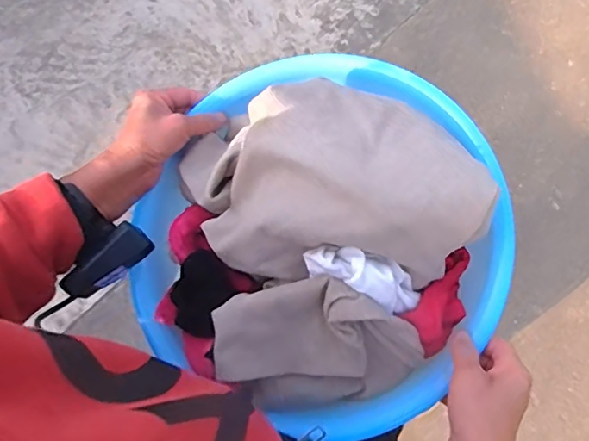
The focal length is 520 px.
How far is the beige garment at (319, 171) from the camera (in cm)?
43.6
